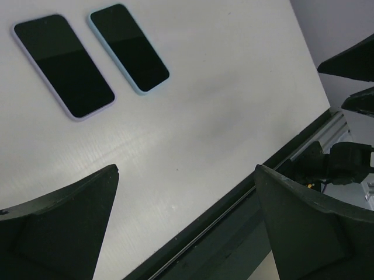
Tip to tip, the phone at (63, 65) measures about 5.7 inches.
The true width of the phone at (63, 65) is 2.7 inches.
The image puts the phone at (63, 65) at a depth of 12.5 inches.
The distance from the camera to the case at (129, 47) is 14.9 inches.
